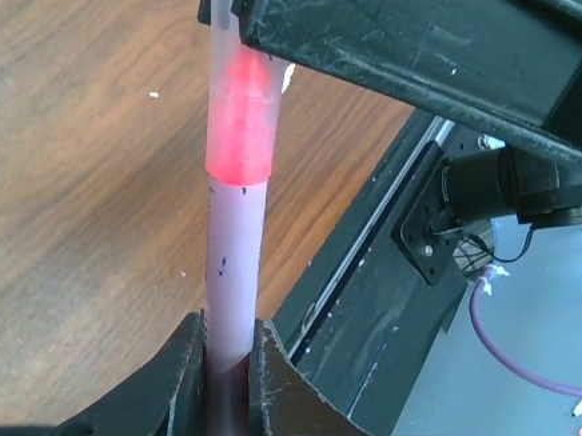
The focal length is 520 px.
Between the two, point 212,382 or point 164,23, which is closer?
point 212,382

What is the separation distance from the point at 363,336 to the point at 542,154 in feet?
1.074

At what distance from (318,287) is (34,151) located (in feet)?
0.715

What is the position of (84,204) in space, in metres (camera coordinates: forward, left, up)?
(0.277, 0.112, 0.007)

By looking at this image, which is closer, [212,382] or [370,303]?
[212,382]

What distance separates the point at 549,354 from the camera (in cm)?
62.0

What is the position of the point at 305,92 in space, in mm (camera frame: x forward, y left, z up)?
(411, -10, 97)

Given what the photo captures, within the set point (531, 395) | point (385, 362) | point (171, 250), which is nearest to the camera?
point (171, 250)

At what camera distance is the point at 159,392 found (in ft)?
0.283

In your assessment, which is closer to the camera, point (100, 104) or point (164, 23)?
point (100, 104)

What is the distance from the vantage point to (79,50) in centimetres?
28.8

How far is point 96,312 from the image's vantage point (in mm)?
272

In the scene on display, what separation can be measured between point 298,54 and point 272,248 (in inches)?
11.43

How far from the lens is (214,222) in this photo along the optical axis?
10.1cm

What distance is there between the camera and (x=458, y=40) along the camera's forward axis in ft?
0.297

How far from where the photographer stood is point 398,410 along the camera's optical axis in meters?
0.422

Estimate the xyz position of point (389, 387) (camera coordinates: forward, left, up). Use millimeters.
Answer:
(419, -79, -137)

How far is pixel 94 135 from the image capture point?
287mm

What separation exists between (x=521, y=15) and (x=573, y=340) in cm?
68.8

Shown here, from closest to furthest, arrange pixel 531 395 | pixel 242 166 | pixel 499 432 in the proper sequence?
pixel 242 166 → pixel 499 432 → pixel 531 395

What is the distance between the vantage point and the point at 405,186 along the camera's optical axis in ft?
1.575

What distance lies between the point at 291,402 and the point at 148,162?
248mm

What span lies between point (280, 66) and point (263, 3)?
0.052 ft
